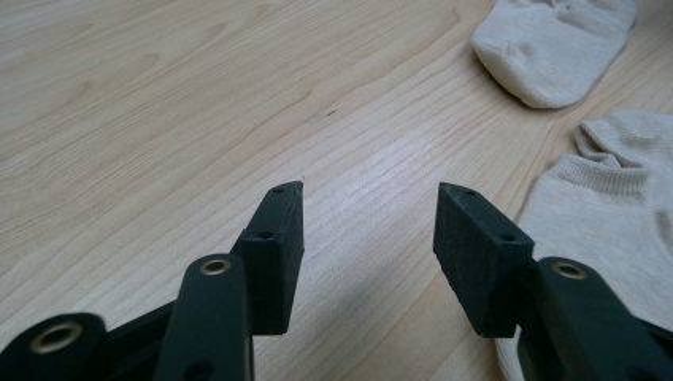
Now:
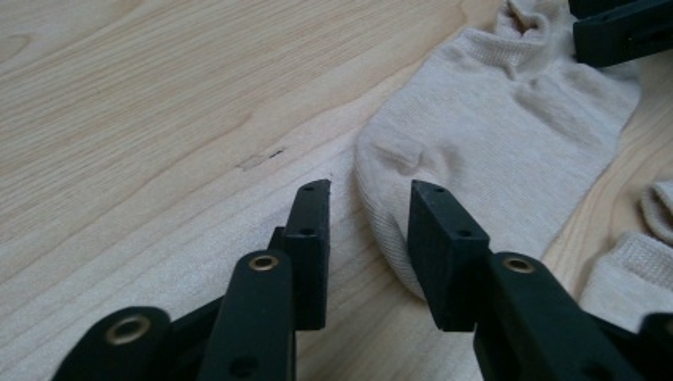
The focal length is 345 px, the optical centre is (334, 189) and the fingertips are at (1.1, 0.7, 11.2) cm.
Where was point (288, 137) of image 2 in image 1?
[338, 102]
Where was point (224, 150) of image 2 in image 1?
[295, 113]
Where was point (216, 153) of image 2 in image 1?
[290, 115]
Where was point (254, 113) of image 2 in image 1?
[313, 90]
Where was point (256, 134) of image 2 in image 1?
[316, 102]
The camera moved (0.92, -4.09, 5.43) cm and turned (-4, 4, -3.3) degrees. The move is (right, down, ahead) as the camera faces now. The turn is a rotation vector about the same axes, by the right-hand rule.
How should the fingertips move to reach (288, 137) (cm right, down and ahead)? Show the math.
Same point in image 1: (338, 102)
Lens distortion: small
Without the rotation = (338, 102) rotated by (4, -4, 3.3) degrees = (320, 75)
Shift in y = 75 - 137 = -62 px
Pixels from centre = 75 - 189 = -114 px
Depth = (focal length * move down - pixels from centre * move ahead) / shift = (345 * (-4.09) - (-114) * 5.43) / (-62) = (-1411.05 - (-619.02)) / (-62) = -792.03 / (-62) = 12.8 cm
Right of the camera = (x - centre x) * depth / focal length = (288 - 334) * 12.8 / 345 = -1.7 cm
Down from the camera = (y - centre y) * depth / focal length = (137 - 189) * 12.8 / 345 = -1.9 cm
Offset = (right, down, depth) - fingertips = (-1.7, -1.9, 12.8) - (1.1, 0.7, 11.2) = (-2.8, -2.6, 1.6) cm
Between the fingers? no
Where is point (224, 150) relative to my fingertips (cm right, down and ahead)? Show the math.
Same point in image 1: (295, 113)
Lens distortion: small
Without the rotation = (295, 113) rotated by (4, -4, 3.3) degrees = (275, 83)
Shift in y = 83 - 150 = -67 px
Pixels from centre = 83 - 189 = -106 px
Depth = (focal length * move down - pixels from centre * move ahead) / shift = (345 * (-4.09) - (-106) * 5.43) / (-67) = (-1411.05 - (-575.58)) / (-67) = -835.47 / (-67) = 12.5 cm
Right of the camera = (x - centre x) * depth / focal length = (224 - 334) * 12.5 / 345 = -4.0 cm
Down from the camera = (y - centre y) * depth / focal length = (150 - 189) * 12.5 / 345 = -1.4 cm
Offset = (right, down, depth) - fingertips = (-4.0, -1.4, 12.5) - (1.1, 0.7, 11.2) = (-5.1, -2.1, 1.3) cm
Between the fingers? no
